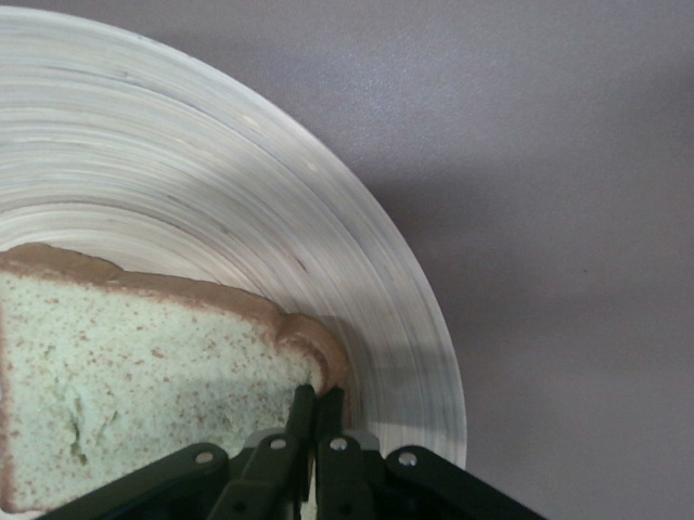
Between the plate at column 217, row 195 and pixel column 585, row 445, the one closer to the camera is the plate at column 217, row 195.
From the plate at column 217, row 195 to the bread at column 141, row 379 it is 7.3 centimetres.
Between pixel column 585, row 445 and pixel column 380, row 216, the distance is 15.2 centimetres.
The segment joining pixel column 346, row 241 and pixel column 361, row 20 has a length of 8.6 centimetres.
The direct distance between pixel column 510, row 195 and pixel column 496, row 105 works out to 3.6 centimetres.
